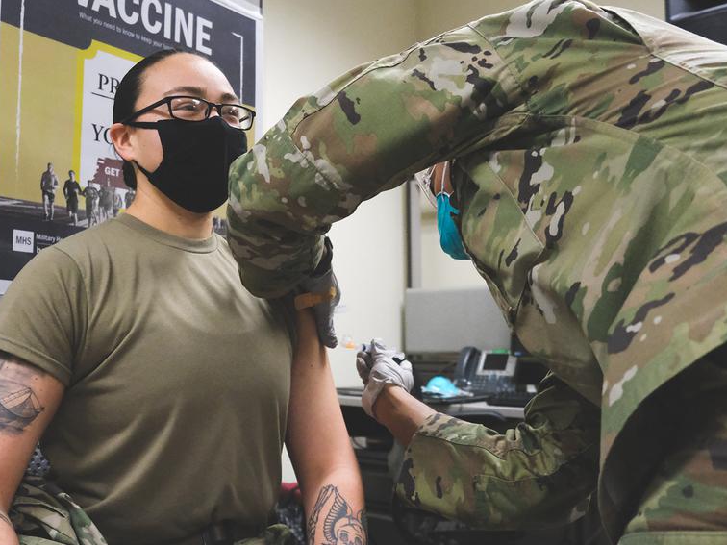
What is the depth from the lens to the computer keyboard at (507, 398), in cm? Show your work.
Edge pixels: (486, 399), (531, 398)
Real size across the line of sight ≈ 16.1 cm
Apparent size = √((531 − 486)² + (399 − 398)²) = 45 px
Focal length ≈ 720 px
Depth = focal length × real size / apparent size = 720 × 16.1 / 45 = 257.6 cm
